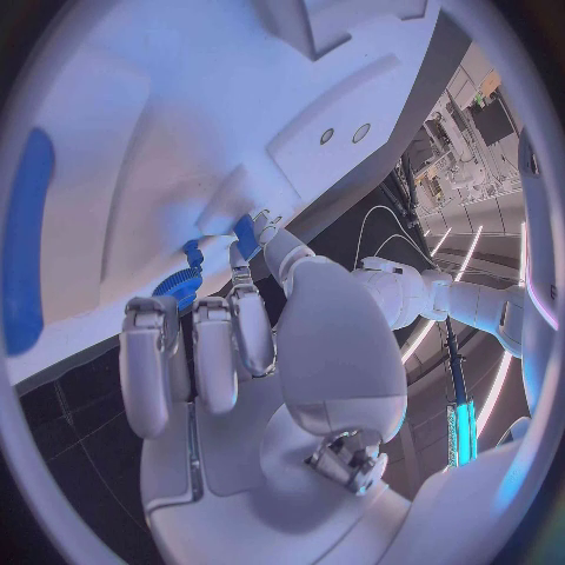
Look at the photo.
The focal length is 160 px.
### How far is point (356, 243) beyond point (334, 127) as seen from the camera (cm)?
53.7 cm

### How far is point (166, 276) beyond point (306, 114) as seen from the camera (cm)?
5.9 cm

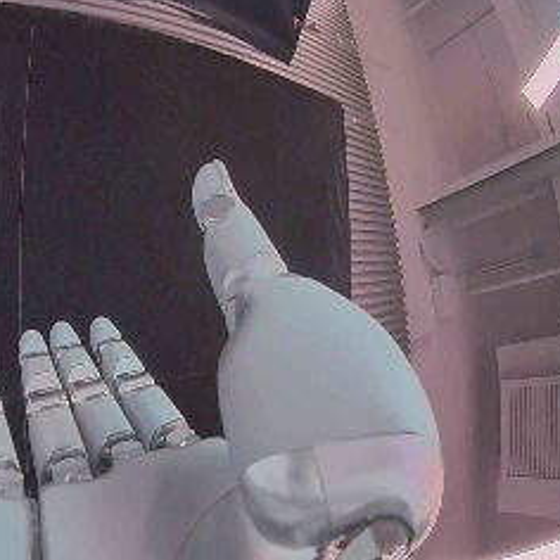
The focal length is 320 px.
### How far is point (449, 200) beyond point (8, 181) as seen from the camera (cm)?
133.8 cm

